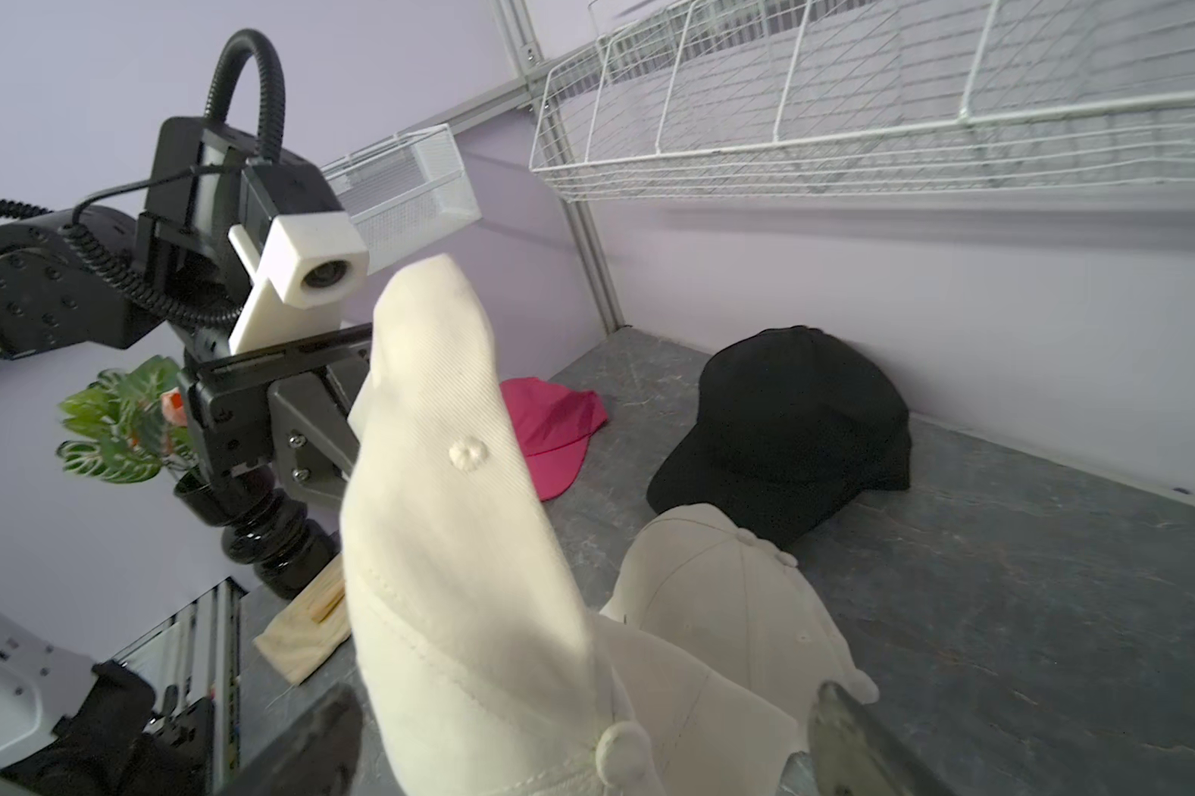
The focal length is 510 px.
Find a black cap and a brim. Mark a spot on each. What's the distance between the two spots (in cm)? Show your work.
Black cap: at (799, 435), depth ≈ 41.4 cm
Brim: at (780, 510), depth ≈ 44.6 cm
Difference across the image ≈ 6.2 cm
Depth difference = 44.6 − 41.4 = 3.2 cm
Straight-line distance = √(difference across the image² + depth difference²) = √(6.2² + 3.2²) = 7.0 cm
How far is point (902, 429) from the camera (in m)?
0.442
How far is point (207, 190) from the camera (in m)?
0.237
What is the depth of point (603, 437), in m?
0.687
